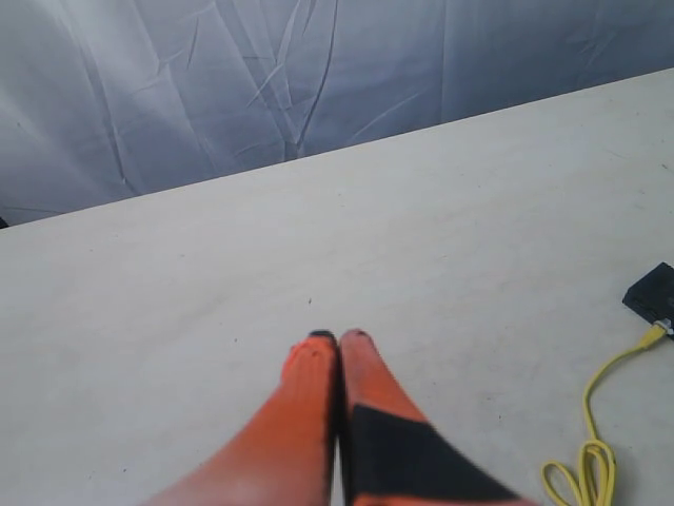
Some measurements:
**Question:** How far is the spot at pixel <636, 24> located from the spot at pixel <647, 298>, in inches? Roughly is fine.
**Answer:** Roughly 23 inches.

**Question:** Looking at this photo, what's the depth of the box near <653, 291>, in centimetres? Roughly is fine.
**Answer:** 48 centimetres from the camera.

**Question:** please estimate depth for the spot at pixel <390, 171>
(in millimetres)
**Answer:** I'd say 674 millimetres.

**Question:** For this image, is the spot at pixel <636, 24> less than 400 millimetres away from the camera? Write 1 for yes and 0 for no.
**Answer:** 0

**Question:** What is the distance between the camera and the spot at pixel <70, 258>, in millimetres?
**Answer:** Roughly 619 millimetres from the viewpoint.

